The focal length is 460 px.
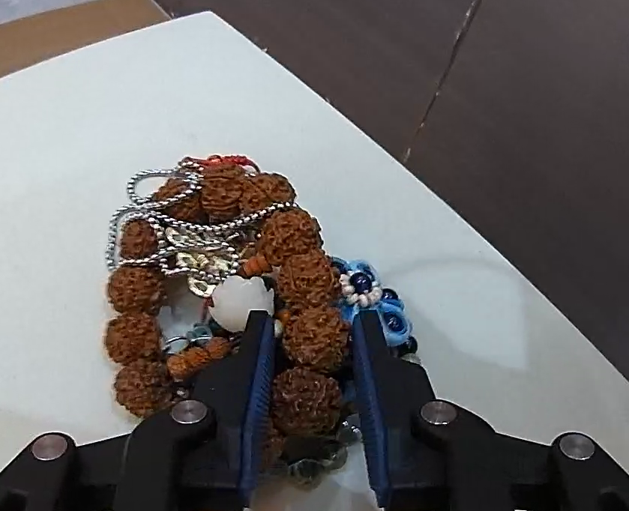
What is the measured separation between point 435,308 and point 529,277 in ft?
1.509

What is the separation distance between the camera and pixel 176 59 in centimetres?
22.5

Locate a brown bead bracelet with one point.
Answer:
(299, 269)

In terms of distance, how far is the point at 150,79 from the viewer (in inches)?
8.38

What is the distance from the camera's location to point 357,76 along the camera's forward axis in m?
0.656

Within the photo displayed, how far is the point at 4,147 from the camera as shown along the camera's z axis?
170mm

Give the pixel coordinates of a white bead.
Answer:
[243,303]

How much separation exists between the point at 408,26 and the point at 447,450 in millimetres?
587

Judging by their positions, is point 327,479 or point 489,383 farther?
point 489,383

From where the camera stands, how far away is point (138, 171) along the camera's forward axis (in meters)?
0.180

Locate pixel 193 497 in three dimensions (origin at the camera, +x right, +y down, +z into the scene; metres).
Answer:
(-0.019, 0.040, 0.067)

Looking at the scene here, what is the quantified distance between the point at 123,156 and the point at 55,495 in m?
0.155

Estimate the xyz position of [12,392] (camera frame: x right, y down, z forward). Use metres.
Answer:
(-0.095, 0.046, 0.120)

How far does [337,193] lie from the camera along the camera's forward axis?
0.195m

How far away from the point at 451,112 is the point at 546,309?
0.437 m

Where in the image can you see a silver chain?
(157,224)

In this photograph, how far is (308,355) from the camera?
114 mm

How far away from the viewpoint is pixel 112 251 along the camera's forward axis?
15.7 cm

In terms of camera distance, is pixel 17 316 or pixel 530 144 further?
pixel 530 144

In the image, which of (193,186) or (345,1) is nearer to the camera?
(193,186)
